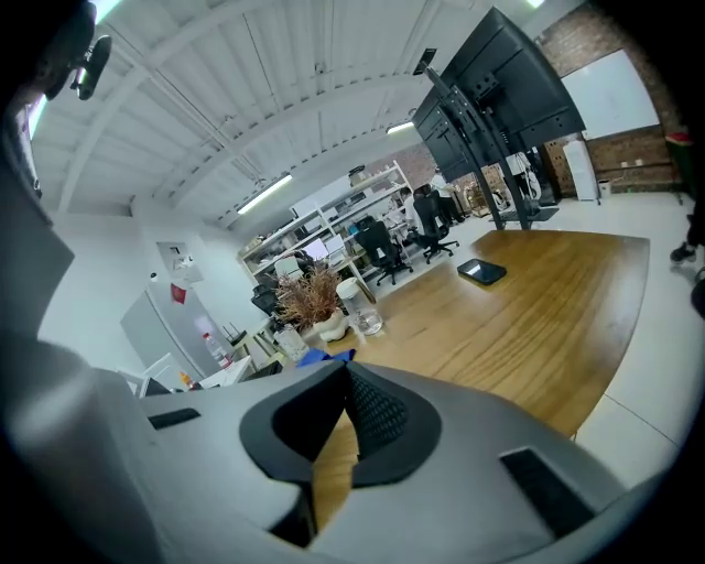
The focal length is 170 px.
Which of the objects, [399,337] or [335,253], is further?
[335,253]

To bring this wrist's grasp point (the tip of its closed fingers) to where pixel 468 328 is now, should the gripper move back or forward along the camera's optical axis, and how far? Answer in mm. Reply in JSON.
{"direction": "forward", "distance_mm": 168}

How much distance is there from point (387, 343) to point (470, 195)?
13.898 ft

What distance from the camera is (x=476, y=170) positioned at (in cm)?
77.8

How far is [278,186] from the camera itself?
2.48 metres

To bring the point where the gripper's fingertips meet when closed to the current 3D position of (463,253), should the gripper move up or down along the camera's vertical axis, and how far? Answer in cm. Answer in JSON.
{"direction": "up", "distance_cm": 15.3}

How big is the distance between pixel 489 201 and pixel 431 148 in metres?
0.70

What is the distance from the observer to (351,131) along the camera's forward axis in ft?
8.44

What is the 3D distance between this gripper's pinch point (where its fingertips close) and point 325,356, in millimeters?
304

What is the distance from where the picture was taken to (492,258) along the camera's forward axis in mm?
406

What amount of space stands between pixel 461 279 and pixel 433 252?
2.44 m

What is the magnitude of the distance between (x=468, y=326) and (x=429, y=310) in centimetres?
12.5

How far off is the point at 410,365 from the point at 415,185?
472.4 centimetres

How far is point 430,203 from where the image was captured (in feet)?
6.84

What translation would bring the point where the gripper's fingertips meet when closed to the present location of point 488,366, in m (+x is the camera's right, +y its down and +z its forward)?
(0.211, 0.074, 0.083)

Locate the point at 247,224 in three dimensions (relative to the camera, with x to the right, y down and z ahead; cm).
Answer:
(-238.4, -130.1, 334.5)

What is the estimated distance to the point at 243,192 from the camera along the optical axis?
2.64 m

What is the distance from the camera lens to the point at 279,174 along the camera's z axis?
281.7 cm

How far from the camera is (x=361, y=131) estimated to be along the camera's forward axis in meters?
2.70

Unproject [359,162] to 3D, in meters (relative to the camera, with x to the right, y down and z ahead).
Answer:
(0.197, -2.819, 3.468)

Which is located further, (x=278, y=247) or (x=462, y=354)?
(x=278, y=247)

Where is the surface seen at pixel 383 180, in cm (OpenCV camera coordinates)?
(73.7, -228.8, 340.2)

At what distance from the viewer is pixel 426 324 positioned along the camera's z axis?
14.03 inches

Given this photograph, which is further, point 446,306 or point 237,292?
point 237,292

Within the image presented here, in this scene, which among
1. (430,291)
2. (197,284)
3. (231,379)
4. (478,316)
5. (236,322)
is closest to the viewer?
(478,316)

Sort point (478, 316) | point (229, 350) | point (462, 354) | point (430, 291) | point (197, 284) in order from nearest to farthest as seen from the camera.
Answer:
point (462, 354) → point (478, 316) → point (430, 291) → point (229, 350) → point (197, 284)

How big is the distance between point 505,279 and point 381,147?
448.7cm
